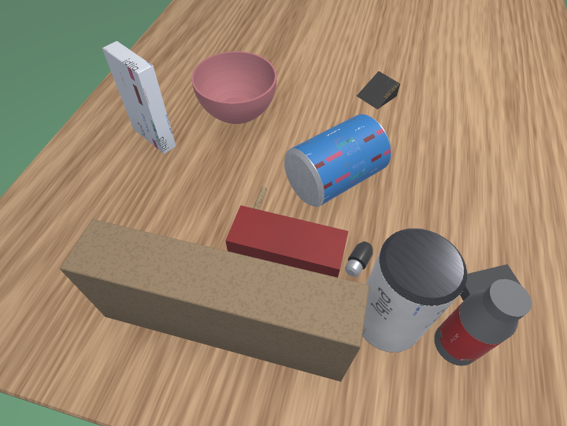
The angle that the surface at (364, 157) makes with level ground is 52 deg.
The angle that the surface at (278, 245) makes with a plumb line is 90 deg.
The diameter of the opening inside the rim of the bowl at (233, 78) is 0.108 m.
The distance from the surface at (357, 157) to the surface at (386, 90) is 0.202 m.
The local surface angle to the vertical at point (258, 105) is 8 deg.
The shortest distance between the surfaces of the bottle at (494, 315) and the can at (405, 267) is 0.014 m.
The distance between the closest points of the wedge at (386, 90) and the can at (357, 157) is 0.095 m.
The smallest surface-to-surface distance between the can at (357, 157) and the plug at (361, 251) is 0.059 m.
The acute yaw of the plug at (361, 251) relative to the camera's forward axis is 31 deg.
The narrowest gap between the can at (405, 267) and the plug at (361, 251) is 0.018 m.
